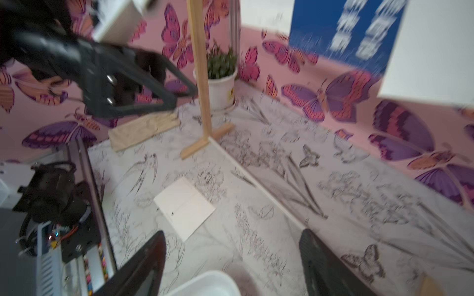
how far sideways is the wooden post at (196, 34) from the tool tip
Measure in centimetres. 7.8 centimetres left
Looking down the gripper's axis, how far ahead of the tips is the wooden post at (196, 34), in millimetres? 336 millimetres
